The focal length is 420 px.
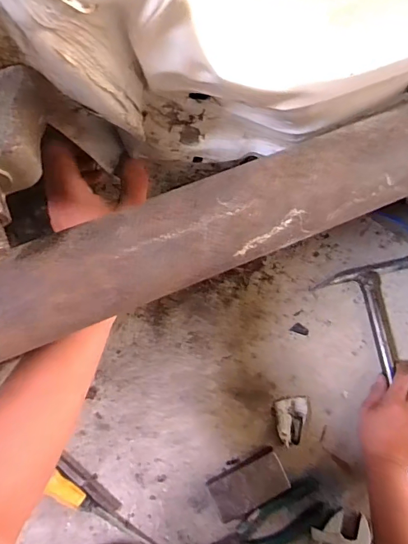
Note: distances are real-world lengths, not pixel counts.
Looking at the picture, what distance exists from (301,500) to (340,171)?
1.643ft

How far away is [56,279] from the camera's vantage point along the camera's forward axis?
0.793 ft

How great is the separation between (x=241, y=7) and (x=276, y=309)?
485 mm

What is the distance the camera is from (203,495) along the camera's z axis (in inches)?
23.66

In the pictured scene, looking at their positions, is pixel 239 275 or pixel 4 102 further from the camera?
pixel 239 275

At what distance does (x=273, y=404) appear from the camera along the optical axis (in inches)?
24.56

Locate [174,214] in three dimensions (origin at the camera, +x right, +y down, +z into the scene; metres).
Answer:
(-0.018, -0.035, 0.258)

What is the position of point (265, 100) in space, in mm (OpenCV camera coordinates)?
(37, -103, 256)

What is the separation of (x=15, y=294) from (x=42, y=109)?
0.112m

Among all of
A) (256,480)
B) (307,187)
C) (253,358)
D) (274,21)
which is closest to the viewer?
(274,21)

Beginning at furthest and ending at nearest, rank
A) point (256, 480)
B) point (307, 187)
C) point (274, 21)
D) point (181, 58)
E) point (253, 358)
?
1. point (253, 358)
2. point (256, 480)
3. point (307, 187)
4. point (274, 21)
5. point (181, 58)

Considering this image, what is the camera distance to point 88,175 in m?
0.392

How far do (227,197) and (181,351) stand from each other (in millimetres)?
420

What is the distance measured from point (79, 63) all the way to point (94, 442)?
552 mm

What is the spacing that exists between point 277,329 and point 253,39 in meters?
0.478

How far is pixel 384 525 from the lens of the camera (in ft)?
1.596

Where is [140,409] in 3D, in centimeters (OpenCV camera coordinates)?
(-9.4, 20.3, 62.9)

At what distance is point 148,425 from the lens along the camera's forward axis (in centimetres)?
62.4

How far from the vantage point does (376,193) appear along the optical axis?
0.285m

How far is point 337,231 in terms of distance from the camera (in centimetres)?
69.8

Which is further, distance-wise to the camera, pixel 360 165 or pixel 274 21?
pixel 360 165

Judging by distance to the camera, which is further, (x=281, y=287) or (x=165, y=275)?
(x=281, y=287)

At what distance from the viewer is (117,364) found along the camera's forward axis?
2.141 ft
